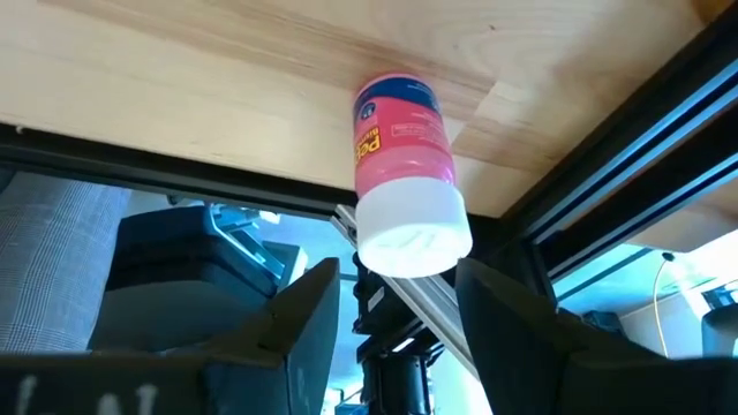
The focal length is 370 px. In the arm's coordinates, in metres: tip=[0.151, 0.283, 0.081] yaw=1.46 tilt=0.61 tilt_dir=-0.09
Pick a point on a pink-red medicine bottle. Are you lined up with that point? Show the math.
Pink-red medicine bottle: at (398, 133)
Where the gripper would land if lowered vertically: (395, 191)
Gap right in the picture ≈ 0.003 m
Gap up in the picture ≈ 0.001 m
Picture right, in the arm's axes = (cos(yaw), sin(yaw)) = (cos(1.46), sin(1.46)) = (0.111, 0.994)
Picture up, in the arm's axes = (-sin(yaw), cos(yaw)) = (-0.994, 0.111)
Move = gap right × picture right + gap up × picture up = 0.003 × (0.111, 0.994) + 0.001 × (-0.994, 0.111) = (-0.001, 0.003) m
Goal = tip + move = (0.151, 0.283) + (-0.001, 0.003) = (0.150, 0.286) m
Distance to move = √((-0.001)² + 0.003²) = 0.003 m
Lined up (within 0.02 m)? 0.003 < 0.02, so yes
